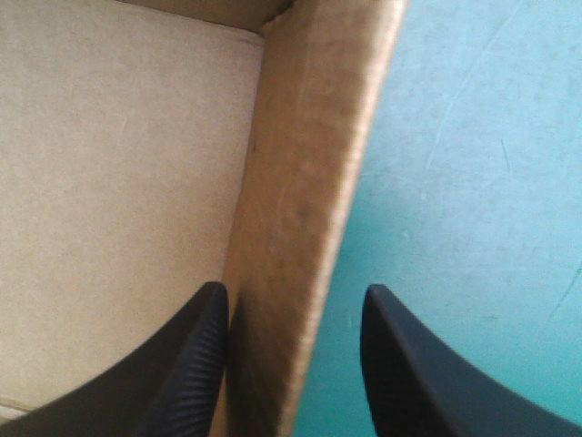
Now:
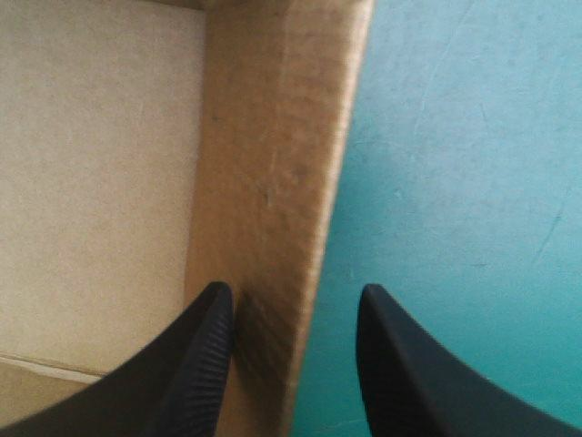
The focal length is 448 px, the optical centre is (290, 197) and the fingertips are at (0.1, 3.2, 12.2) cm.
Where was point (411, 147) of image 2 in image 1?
[422, 183]
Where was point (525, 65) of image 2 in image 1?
[553, 99]
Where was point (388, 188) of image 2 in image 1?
[395, 227]
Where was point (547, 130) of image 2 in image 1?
[575, 172]
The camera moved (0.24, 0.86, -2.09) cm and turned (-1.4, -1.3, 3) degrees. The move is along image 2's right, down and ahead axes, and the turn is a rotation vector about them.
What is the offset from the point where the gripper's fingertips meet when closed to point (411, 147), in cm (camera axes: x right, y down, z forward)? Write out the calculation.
Same point in image 1: (422, 183)
Lens distortion: small
Without the rotation = (422, 183) rotated by (1.4, 1.3, -3) degrees = (432, 165)
Shift in x = 432 - 411 = 21 px
Pixels from centre = 432 - 290 = 142 px
Depth = (focal length × move right - pixels from centre × move ahead) / shift = (448 × 0.24 - 142 × (-2.09)) / 21 = (107.52 - (-296.78)) / 21 = 404.3 / 21 = 19.3 cm
Right of the camera = (x - centre x) × depth / focal length = (411 - 290) × 19.3 / 448 = 5.2 cm
Down from the camera = (y - centre y) × depth / focal length = (147 - 197) × 19.3 / 448 = -2.2 cm
From the fingertips = (right, down, depth) - fingertips = (5.2, -2.2, 19.3) - (0.1, 3.2, 12.2) = (5.1, -5.4, 7.1) cm
Is that point where the fingertips would close? no
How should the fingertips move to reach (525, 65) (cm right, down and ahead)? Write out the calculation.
Same point in image 1: (553, 99)
Lens distortion: small
Without the rotation = (553, 99) rotated by (1.4, 1.3, -3) degrees = (563, 72)
Shift in x = 563 - 525 = 38 px
Pixels from centre = 563 - 290 = 273 px
Depth = (focal length × move right - pixels from centre × move ahead) / shift = (448 × 0.24 - 273 × (-2.09)) / 38 = (107.52 - (-570.57)) / 38 = 678.09 / 38 = 17.8 cm
Right of the camera = (x - centre x) × depth / focal length = (525 - 290) × 17.8 / 448 = 9.3 cm
Down from the camera = (y - centre y) × depth / focal length = (65 - 197) × 17.8 / 448 = -5.2 cm
From the fingertips = (right, down, depth) - fingertips = (9.3, -5.2, 17.8) - (0.1, 3.2, 12.2) = (9.2, -8.4, 5.6) cm
Is that point where the fingertips would close? no
